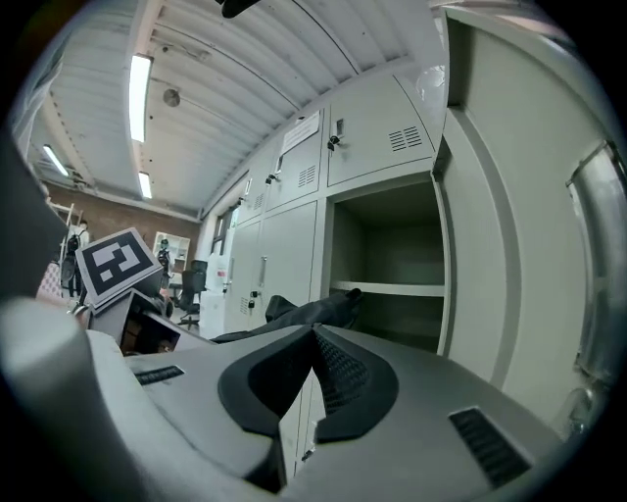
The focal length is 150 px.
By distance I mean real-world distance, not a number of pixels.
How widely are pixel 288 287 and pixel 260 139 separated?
2210 millimetres

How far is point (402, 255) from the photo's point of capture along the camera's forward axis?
22.52 inches

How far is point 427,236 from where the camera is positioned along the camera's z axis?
516 millimetres

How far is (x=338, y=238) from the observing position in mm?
411

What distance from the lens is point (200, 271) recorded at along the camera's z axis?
2.055m

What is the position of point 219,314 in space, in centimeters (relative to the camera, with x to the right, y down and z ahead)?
(-106.5, 73.6, 141.7)

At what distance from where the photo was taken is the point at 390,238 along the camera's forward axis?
0.615 metres

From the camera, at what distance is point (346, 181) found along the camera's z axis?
0.331 meters

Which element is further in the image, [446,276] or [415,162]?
[415,162]

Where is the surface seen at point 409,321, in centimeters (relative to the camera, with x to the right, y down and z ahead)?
(38.1, 29.0, 49.9)

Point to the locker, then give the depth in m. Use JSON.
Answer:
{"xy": [392, 258], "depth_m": 0.596}

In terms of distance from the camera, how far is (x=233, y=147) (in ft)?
5.920

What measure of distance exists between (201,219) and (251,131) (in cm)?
331.9

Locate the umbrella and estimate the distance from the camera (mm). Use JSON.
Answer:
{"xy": [305, 313], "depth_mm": 164}

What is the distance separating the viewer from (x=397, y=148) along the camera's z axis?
259mm

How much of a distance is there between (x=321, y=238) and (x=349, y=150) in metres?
0.246

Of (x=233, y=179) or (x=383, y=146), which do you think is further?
(x=233, y=179)

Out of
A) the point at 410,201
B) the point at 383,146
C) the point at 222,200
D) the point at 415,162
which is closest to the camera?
the point at 415,162

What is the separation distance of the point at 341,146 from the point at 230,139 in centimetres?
219.5
